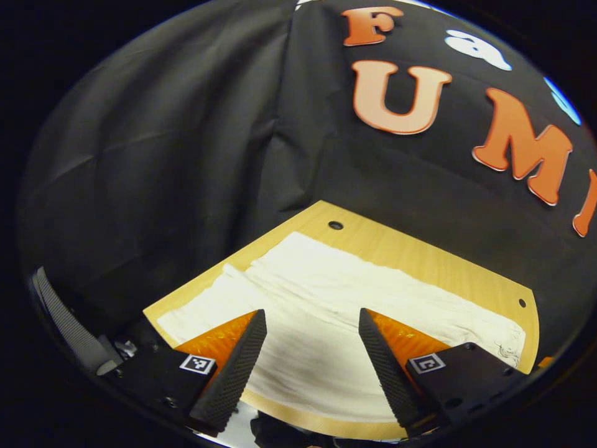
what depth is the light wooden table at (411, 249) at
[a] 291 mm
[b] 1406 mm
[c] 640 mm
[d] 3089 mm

[c] 640 mm

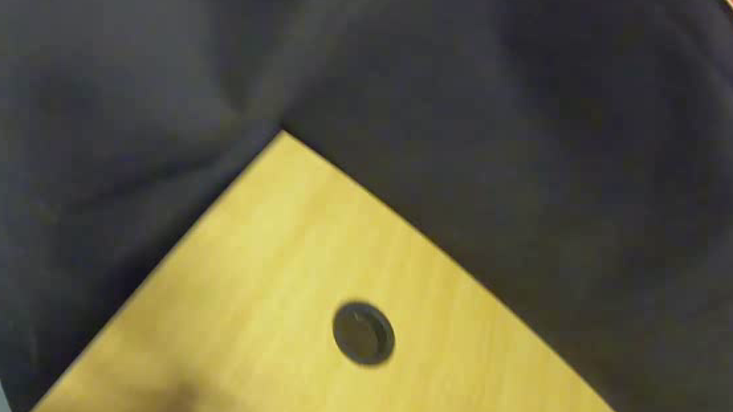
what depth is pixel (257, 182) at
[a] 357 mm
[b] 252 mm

[a] 357 mm

